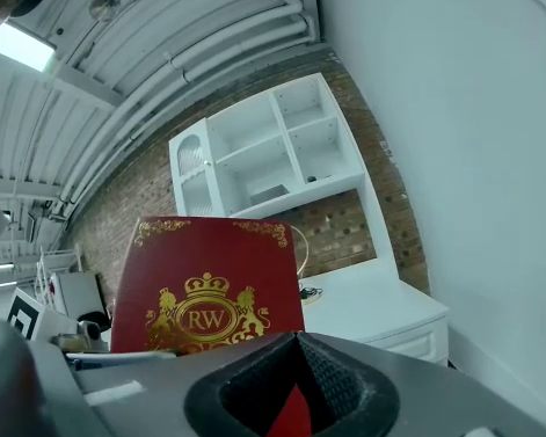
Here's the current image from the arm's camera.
Operator: Estimate the camera's range to the cover seen at (206, 291). Use inches.
Robot: The depth is 5.5 inches.
Operator: The point at (366, 231) — depth? Use inches.
Robot: Estimated at 37.5 inches.
Operator: Distance, the point at (160, 204) to the cover seen at (206, 291)? Use inches.
Robot: Looks like 64.8 inches.
Operator: Find the depth of the point at (387, 93). Use inches.
Robot: Close to 29.7 inches.
Operator: Taking depth into account, what's the distance between the point at (279, 118) and the point at (366, 231)? Use inches.
Robot: That's roughly 31.3 inches.
Operator: Compute the depth of the point at (168, 160) in camera coordinates. Use inches.
Robot: Approximately 59.1 inches.
